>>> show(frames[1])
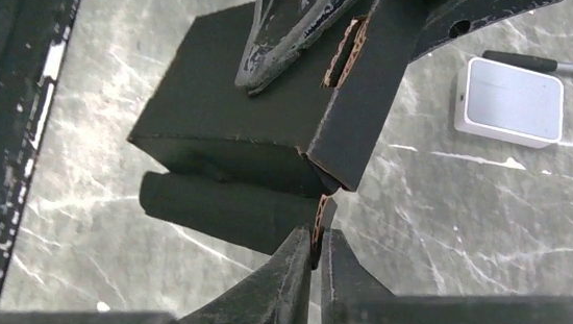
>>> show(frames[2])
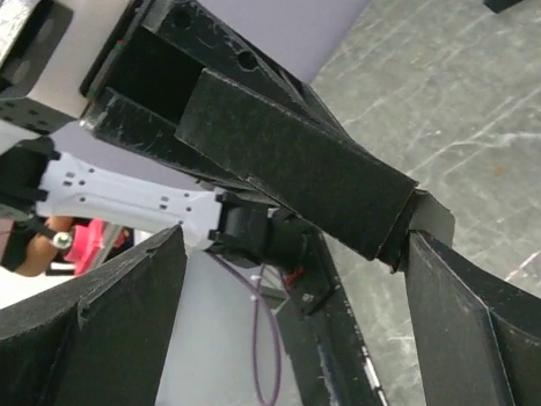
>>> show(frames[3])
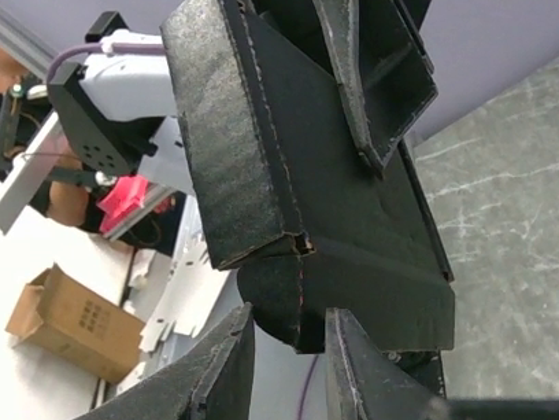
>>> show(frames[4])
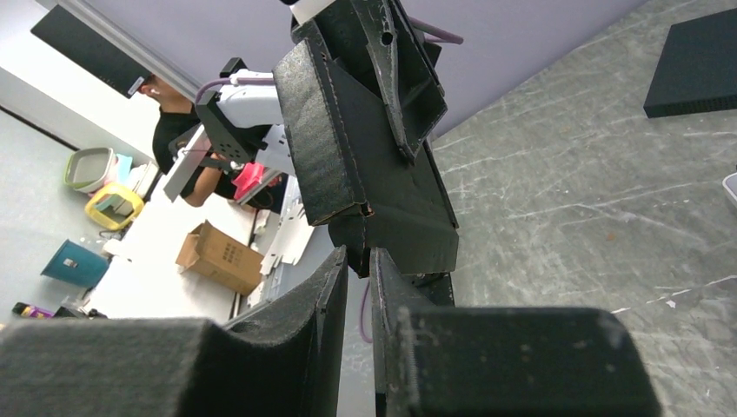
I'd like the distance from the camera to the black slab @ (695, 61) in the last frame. 49.7 centimetres
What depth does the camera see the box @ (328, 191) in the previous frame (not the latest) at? 17.6 centimetres
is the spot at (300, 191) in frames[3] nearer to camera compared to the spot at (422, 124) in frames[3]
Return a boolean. true
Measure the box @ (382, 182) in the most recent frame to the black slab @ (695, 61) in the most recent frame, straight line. 56.2 centimetres
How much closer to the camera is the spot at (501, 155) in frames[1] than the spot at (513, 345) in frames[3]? 12.3 centimetres
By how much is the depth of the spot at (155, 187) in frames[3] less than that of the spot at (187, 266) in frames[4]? 114.4 centimetres
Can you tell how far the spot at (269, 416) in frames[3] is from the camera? 73.8 centimetres
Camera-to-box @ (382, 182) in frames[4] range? 17.5 centimetres
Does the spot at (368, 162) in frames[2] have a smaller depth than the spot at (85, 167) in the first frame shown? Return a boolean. true
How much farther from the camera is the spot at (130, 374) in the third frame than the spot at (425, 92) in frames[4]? 272.8 centimetres
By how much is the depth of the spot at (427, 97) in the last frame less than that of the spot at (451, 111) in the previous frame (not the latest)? 57.7 centimetres
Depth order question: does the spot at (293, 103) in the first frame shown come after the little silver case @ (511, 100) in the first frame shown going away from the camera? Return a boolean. false
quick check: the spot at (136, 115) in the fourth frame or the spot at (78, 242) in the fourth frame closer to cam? the spot at (78, 242) in the fourth frame
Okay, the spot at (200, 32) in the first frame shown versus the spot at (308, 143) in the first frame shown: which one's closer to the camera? the spot at (308, 143) in the first frame shown
